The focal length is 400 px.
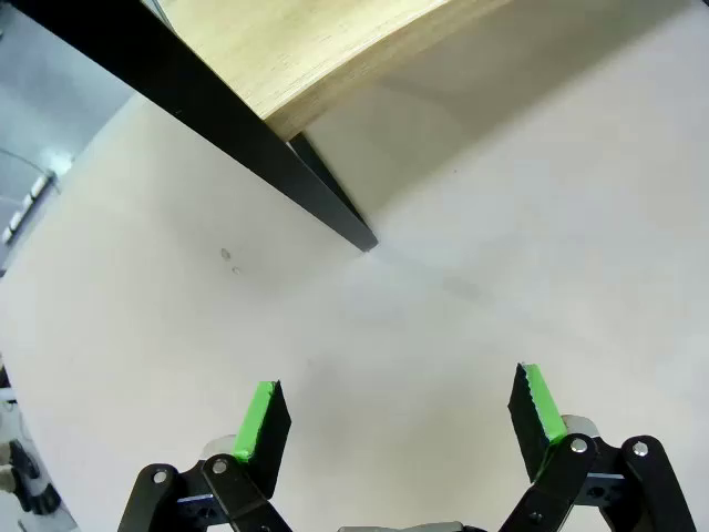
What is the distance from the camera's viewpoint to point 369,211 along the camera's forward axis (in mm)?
246

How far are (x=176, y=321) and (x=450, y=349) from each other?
18.6cm

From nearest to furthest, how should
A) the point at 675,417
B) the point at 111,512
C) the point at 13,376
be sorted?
the point at 675,417 < the point at 111,512 < the point at 13,376

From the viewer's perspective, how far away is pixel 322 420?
0.238 m

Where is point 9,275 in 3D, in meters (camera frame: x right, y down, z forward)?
(-0.371, 0.004, 0.317)

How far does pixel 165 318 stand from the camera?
0.876ft

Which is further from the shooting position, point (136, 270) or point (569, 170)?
point (136, 270)

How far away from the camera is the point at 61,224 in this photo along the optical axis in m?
0.302

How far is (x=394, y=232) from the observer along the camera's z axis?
9.52 inches

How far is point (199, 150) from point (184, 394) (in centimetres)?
17.8

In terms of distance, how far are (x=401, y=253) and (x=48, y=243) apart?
0.328 meters

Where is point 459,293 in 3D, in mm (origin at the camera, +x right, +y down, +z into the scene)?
(62, 12, 231)

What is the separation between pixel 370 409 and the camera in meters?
0.234

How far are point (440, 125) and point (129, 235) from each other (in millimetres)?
245

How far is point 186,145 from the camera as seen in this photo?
27.9 cm

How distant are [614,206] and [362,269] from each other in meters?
0.168

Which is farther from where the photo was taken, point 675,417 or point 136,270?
point 136,270

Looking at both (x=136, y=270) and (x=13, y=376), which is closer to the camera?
(x=136, y=270)

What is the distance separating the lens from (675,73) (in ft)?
0.693

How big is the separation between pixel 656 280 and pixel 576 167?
0.090 m

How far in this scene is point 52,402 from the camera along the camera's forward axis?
0.287m

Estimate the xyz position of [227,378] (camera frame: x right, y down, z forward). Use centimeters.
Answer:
(-8.5, 7.1, 25.3)

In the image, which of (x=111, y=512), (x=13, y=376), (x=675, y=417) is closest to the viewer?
(x=675, y=417)
